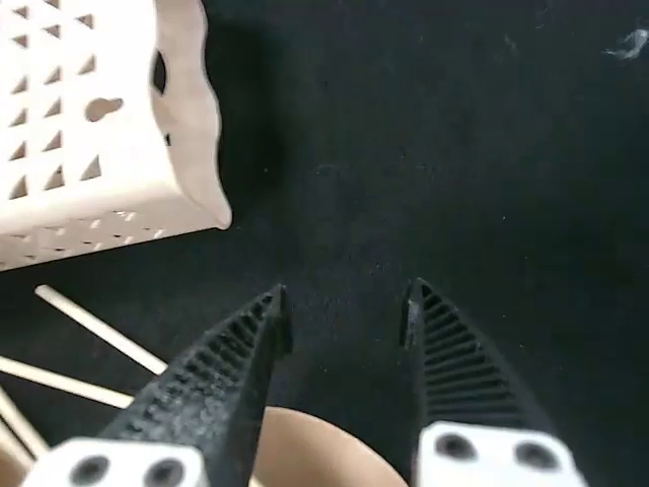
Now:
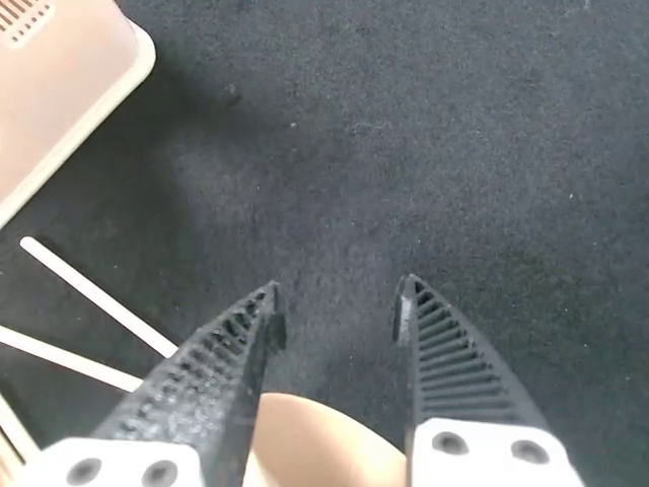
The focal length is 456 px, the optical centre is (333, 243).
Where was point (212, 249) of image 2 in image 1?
[202, 283]
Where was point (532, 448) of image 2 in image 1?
on the gripper
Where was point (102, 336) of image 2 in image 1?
[113, 367]
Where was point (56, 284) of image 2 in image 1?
[68, 325]
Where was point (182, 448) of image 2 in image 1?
on the gripper
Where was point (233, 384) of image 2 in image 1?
on the gripper
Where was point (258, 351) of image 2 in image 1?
on the gripper
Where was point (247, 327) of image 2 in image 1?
on the gripper
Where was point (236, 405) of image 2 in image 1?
on the gripper
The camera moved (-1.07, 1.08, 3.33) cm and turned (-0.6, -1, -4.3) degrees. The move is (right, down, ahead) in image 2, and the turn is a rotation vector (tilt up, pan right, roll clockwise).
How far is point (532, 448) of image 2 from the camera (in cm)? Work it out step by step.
Match in image 1: it moves with the camera, so can't triangulate
Depth ≈ 7.8 cm
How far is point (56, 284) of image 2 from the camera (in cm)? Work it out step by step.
Match in image 1: (68, 325)
Lens distortion: small
With the camera's turn undone = (68, 325) rotated by (0.6, 1, 4.3) degrees = (74, 300)
Shift in x = 74 − 56 = 18 px
Pixels from centre = 74 − 333 = -259 px
Depth = (focal length × move right − pixels from centre × move ahead) ÷ shift = (456 × (-1.07) − (-259) × 3.33) ÷ 18 = (-487.92 − (-862.47)) ÷ 18 = 374.55 ÷ 18 = 20.8 cm
